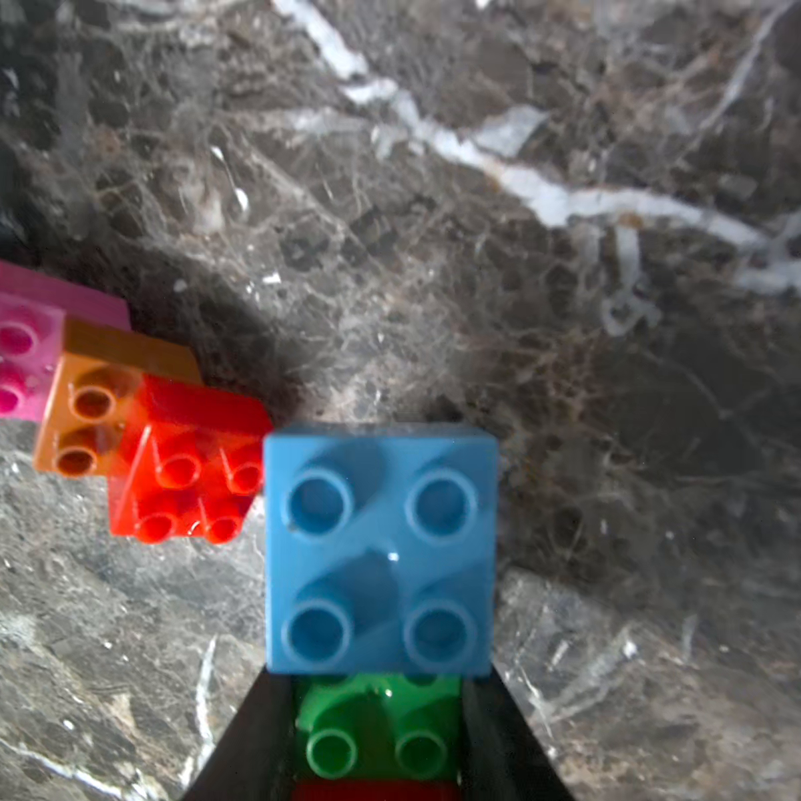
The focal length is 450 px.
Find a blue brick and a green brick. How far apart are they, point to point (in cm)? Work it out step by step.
Blue brick: at (378, 498), depth ≈ 6.7 cm
Green brick: at (378, 724), depth ≈ 7.7 cm
Difference across the image ≈ 3.8 cm
Depth difference = 7.7 - 6.7 = 1.0 cm
Distance = sqrt(difference across the image^2 + depth difference^2) = sqrt(3.8^2 + 1.0^2) = 3.9 cm
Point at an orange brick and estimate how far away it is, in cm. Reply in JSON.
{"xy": [107, 357], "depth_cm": 10.5}
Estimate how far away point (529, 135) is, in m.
0.094
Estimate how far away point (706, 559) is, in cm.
10.1
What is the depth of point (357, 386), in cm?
11.8
